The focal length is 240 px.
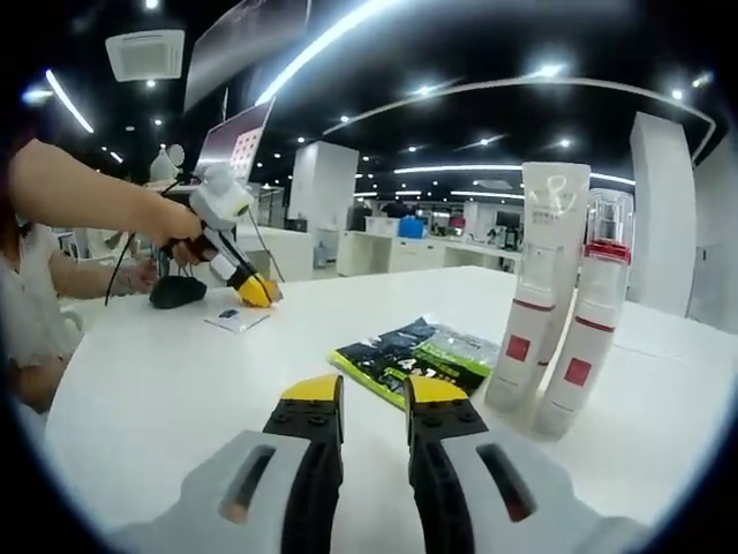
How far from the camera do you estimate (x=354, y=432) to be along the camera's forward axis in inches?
5.14

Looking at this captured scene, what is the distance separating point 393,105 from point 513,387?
3775mm

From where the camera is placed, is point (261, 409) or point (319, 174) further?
point (319, 174)

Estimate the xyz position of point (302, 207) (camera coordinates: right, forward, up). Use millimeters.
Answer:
(-1426, 4642, 1281)

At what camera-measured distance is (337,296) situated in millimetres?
404

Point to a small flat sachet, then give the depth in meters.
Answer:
(235,320), 0.258 meters

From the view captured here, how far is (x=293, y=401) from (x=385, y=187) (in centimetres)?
571.7

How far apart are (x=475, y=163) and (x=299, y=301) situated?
5149mm

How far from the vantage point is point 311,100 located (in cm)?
302.5

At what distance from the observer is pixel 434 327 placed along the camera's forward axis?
28.8cm

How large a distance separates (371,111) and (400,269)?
8.284 feet

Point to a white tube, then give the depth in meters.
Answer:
[541, 289], 0.127 meters

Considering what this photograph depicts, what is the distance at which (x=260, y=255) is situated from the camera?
5.834 feet

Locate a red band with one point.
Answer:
(593, 324)

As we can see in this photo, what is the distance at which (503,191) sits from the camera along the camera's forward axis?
4.70m

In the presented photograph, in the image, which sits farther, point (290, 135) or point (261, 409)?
point (290, 135)

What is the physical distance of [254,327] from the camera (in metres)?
0.25

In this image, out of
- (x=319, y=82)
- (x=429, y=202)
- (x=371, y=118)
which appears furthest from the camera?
(x=429, y=202)

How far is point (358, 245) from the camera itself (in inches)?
143.36

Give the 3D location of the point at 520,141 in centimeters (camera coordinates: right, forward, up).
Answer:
(247.7, 314.2, 218.6)
